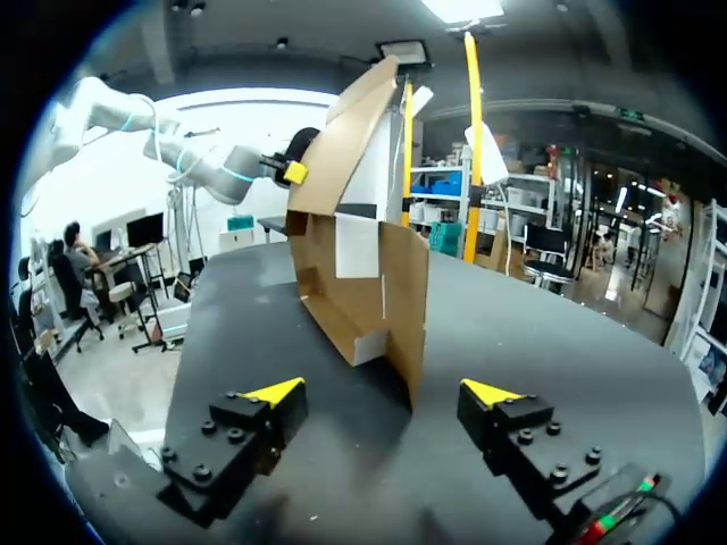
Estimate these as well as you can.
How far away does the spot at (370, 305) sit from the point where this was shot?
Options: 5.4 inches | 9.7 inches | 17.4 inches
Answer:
9.7 inches
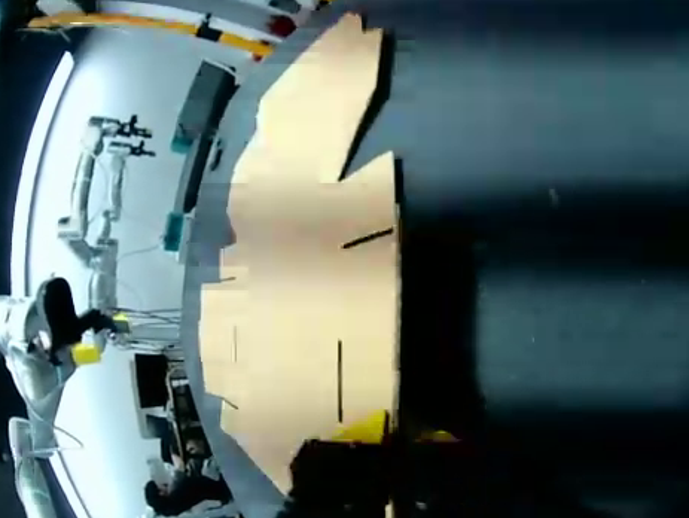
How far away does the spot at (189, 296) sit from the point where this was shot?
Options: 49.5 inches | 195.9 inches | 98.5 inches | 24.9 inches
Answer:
24.9 inches
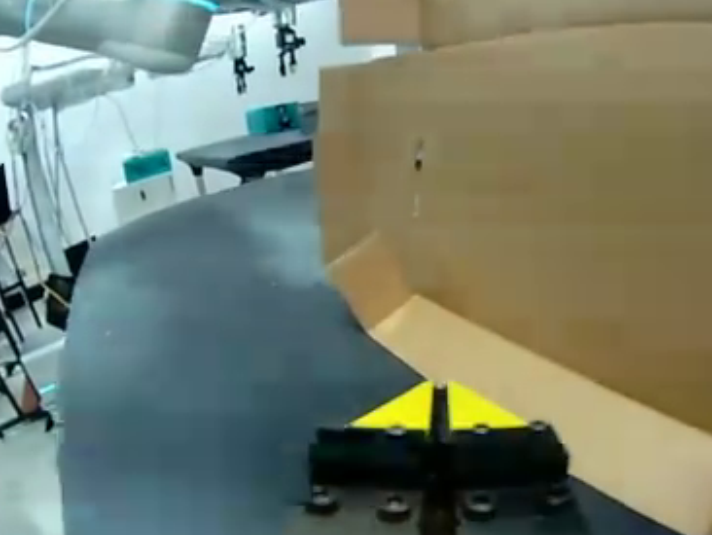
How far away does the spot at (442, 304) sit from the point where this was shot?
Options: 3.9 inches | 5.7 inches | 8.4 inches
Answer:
8.4 inches
